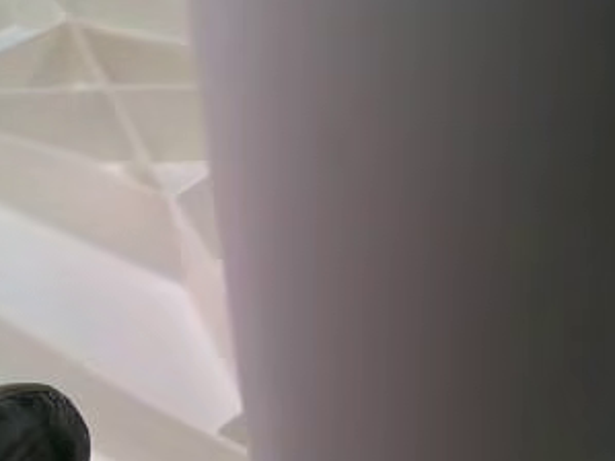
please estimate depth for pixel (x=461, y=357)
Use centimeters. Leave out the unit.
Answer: 5.5
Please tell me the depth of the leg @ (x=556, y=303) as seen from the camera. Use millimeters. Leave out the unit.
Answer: 51
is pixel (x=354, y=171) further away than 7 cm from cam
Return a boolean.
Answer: false
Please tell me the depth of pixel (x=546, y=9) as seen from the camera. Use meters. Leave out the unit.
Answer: 0.044
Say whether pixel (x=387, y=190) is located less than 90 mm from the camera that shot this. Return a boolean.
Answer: true
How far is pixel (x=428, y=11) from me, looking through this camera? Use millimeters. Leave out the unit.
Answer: 46
